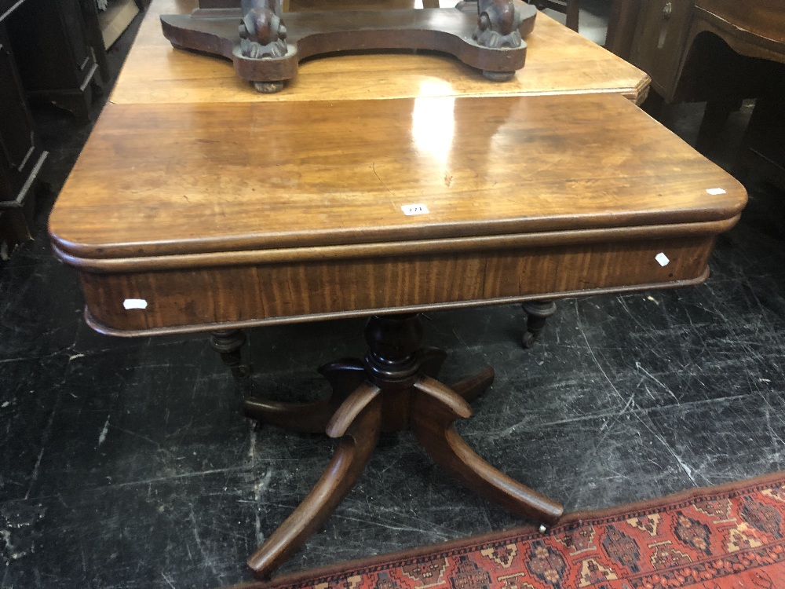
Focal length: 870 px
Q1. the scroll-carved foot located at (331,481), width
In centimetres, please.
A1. 5.6cm

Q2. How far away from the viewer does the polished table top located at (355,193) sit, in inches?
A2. 46.4in

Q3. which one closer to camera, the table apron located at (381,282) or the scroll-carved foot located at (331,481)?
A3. the table apron

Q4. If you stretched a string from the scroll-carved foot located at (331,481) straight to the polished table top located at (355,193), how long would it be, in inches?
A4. 25.3in

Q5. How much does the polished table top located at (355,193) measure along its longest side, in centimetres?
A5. 94.5cm

